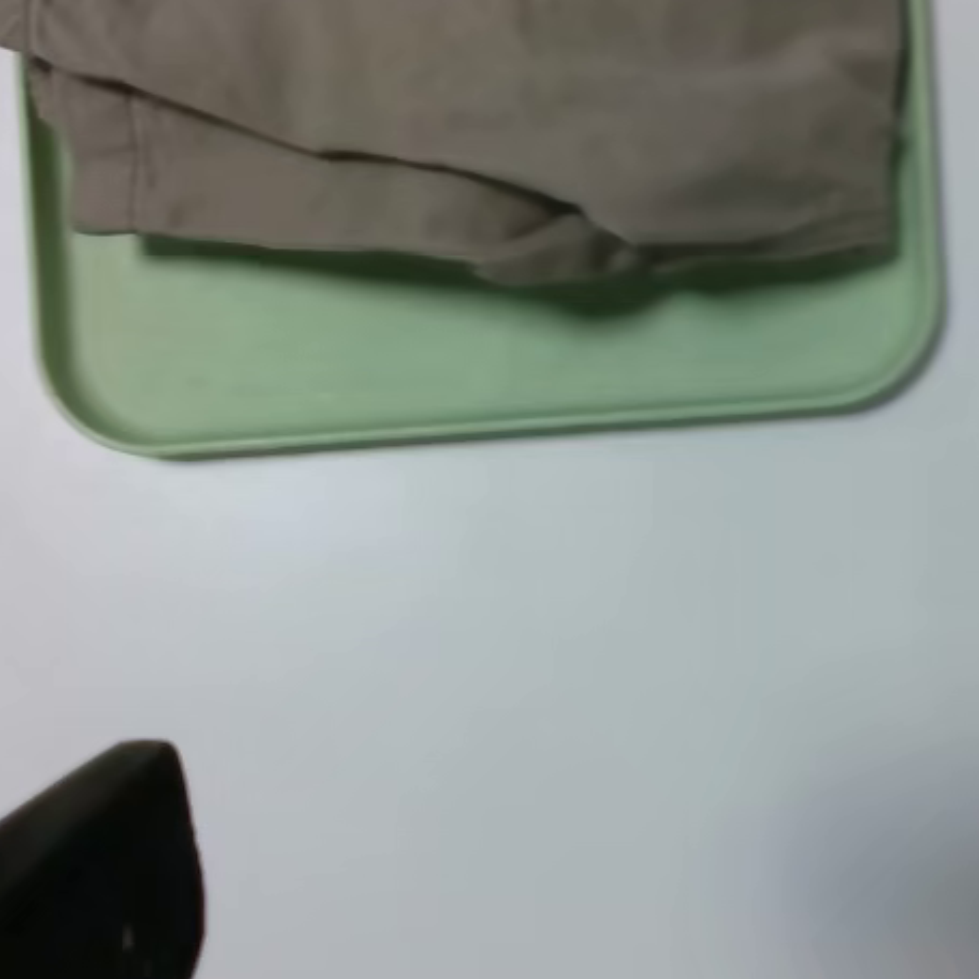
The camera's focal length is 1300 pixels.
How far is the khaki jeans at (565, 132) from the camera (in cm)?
38.0
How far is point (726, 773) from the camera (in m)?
0.39
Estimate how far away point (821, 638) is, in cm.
38.7
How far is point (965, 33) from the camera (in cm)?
38.5
